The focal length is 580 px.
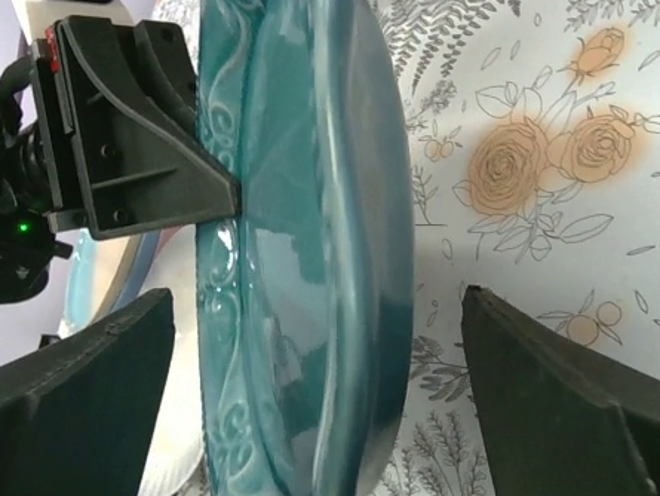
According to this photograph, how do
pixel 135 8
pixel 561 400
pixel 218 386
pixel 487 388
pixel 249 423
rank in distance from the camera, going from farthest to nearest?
pixel 135 8 > pixel 218 386 > pixel 249 423 > pixel 487 388 > pixel 561 400

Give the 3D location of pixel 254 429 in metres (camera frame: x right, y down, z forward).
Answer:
(-0.024, 0.058, 0.187)

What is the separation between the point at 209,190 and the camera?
0.730ft

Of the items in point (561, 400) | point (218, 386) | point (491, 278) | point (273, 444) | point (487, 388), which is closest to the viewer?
point (561, 400)

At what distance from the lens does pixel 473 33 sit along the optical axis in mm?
279

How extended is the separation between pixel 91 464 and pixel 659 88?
0.204m

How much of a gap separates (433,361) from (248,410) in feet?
0.299

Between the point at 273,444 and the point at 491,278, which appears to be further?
the point at 491,278

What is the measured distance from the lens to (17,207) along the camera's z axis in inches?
13.37

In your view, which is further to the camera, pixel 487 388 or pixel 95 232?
pixel 95 232

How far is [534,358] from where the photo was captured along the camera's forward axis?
0.321ft

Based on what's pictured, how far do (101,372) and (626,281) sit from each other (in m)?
0.166

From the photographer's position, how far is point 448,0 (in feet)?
0.985

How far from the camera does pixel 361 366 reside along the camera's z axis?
3.35 inches

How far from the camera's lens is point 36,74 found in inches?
10.07

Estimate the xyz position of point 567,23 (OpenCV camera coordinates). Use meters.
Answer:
(0.098, -0.093, 0.236)

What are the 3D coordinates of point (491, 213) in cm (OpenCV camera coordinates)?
(6.8, -1.5, 24.5)

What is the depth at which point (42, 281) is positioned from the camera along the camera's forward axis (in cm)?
37.0

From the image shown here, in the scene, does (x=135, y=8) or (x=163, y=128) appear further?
(x=135, y=8)

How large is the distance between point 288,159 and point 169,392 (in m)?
0.323

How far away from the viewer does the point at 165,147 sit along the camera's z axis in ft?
0.773

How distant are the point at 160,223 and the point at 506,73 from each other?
16.4 centimetres

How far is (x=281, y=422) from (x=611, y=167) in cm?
14.3
